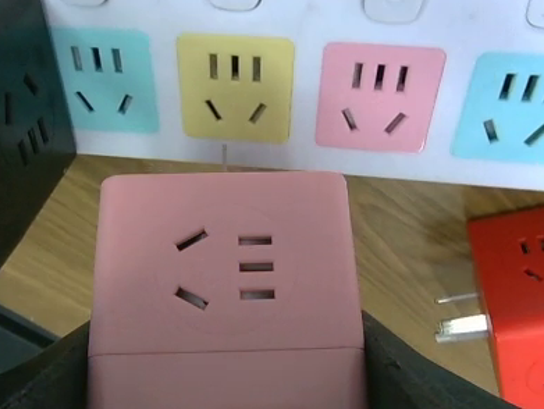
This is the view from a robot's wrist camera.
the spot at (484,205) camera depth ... 225 mm
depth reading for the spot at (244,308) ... 116 mm
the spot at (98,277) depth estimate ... 120 mm
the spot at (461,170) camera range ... 181 mm
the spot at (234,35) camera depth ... 160 mm
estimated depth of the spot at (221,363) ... 111 mm
